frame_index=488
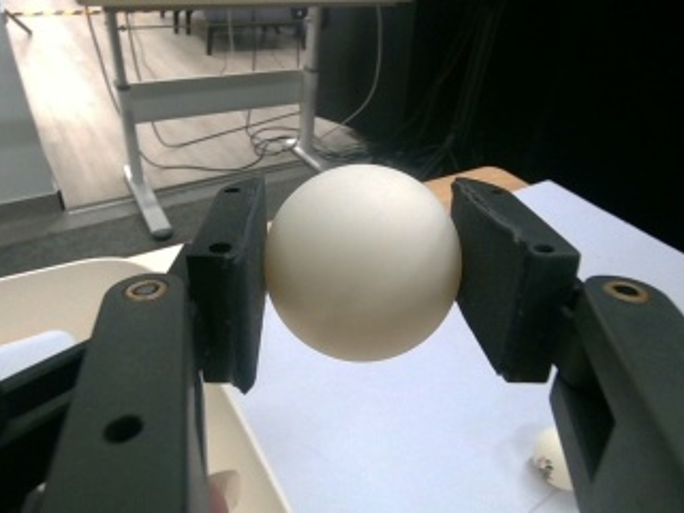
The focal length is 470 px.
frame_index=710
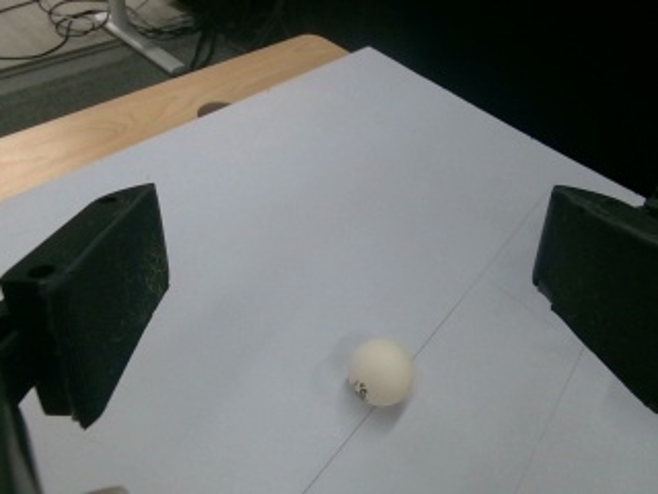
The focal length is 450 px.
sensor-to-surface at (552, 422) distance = 1.0 ft
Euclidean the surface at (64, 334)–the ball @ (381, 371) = 0.7 ft
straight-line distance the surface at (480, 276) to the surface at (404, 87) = 1.0 ft
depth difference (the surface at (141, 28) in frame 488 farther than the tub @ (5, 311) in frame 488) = 11.5 ft
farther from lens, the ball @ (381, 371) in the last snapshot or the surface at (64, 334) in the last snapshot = the ball @ (381, 371) in the last snapshot
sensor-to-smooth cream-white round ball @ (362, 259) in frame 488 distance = 0.3 ft
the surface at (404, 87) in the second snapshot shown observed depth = 1.9 ft
